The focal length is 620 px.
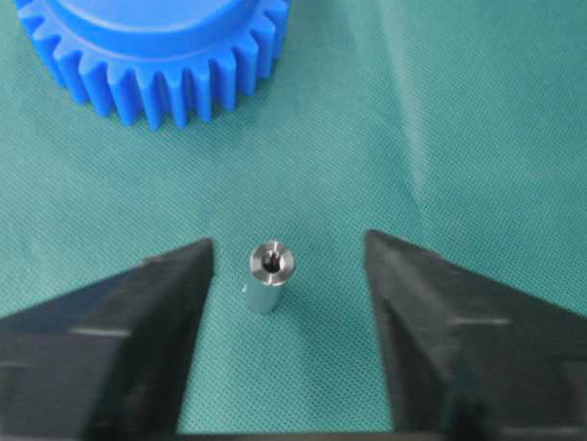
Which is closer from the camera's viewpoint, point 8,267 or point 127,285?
point 127,285

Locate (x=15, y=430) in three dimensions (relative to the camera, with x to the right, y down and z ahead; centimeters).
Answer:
(-3.5, 2.6, 7.7)

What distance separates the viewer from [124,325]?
0.309 ft

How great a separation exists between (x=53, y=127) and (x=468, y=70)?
0.493 ft

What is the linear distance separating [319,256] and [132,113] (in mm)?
79

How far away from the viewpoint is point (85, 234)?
0.201m

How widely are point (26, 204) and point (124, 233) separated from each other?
1.30 inches

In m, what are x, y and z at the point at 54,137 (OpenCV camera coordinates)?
(-0.081, -0.028, 0.210)

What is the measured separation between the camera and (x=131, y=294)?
0.108 meters

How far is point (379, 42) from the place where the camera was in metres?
0.233

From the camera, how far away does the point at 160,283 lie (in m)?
0.116

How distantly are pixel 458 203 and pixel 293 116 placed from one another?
65 millimetres

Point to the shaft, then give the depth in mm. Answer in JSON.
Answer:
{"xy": [268, 277], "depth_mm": 156}

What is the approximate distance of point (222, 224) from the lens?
0.675ft

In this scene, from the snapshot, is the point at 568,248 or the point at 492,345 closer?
the point at 492,345

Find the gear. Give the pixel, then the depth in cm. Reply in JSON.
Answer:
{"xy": [153, 46], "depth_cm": 18.6}

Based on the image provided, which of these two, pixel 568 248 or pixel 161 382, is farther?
pixel 568 248

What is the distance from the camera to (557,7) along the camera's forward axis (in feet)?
0.806

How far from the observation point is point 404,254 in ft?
0.440
